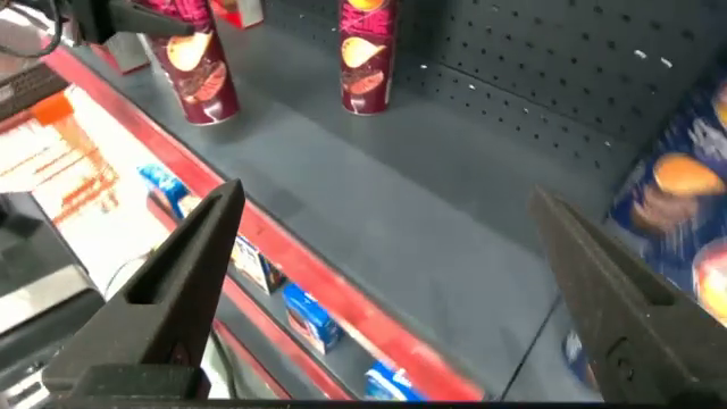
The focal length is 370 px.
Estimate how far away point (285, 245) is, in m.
0.376
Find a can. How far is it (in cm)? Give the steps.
Position in the image: (367, 27)
Edge pixels: (341, 57), (393, 57)
Span in pixels = 393 - 341 = 52 px
Physical span: about 6.3 cm
Distance = focal length * physical span / span in pixels = 370 * 6.3 / 52 = 44.8 cm
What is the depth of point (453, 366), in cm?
29.1
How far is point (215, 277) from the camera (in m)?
0.098
